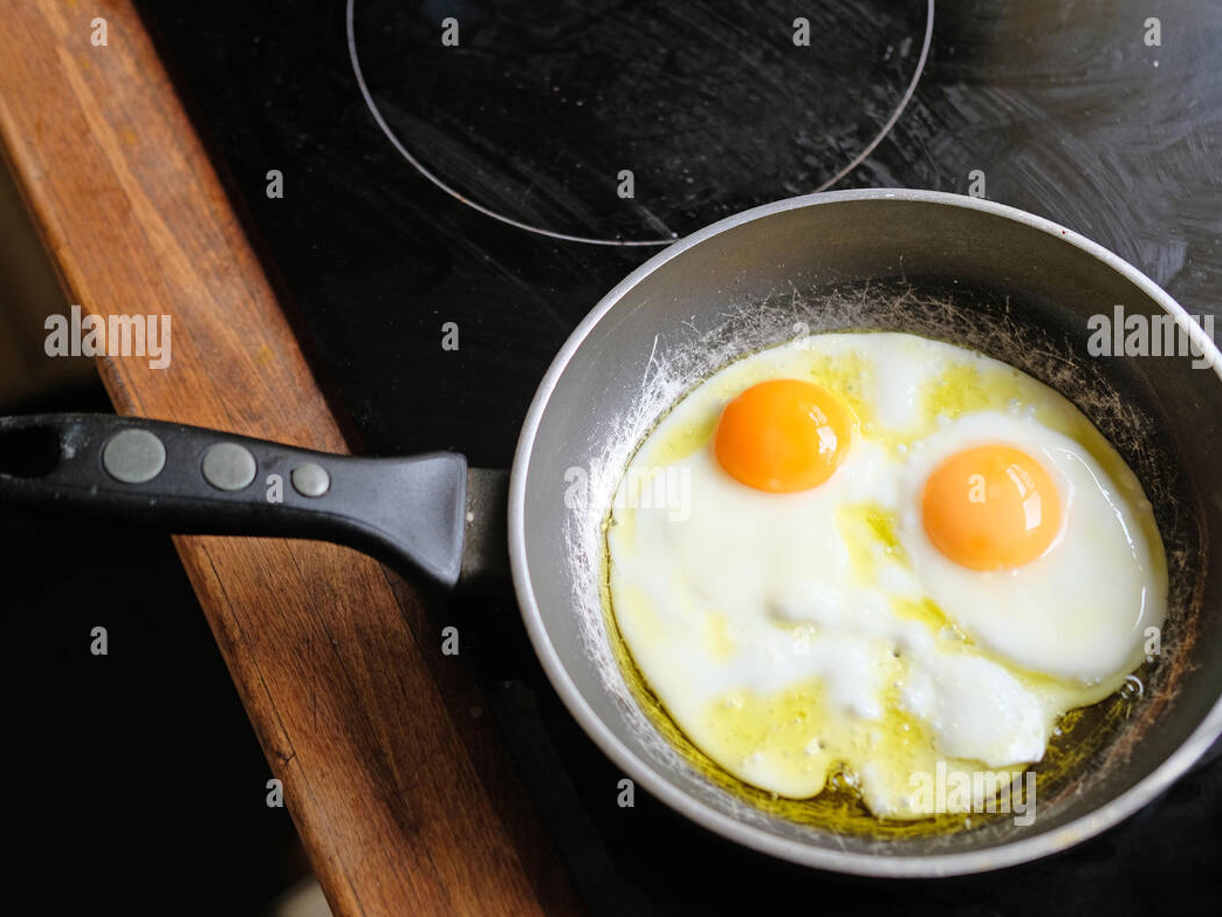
1. the egg yolk @ (783, 436) how wide
[inches]
About 1.6 inches
2. Does the fried egg @ (879, 566) measure less than 10 inches from side to side? Yes or no?
Yes
